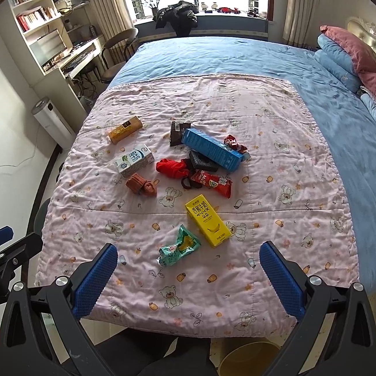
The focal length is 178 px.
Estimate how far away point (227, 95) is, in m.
0.642
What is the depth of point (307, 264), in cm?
34.4
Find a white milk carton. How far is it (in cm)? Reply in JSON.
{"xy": [134, 160], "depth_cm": 49.1}
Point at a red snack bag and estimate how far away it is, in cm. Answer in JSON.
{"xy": [212, 182], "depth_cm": 44.2}
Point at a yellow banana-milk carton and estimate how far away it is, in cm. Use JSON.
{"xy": [207, 220], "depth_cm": 39.4}
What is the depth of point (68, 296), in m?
0.067
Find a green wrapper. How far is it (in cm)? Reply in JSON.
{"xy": [179, 246], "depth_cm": 39.0}
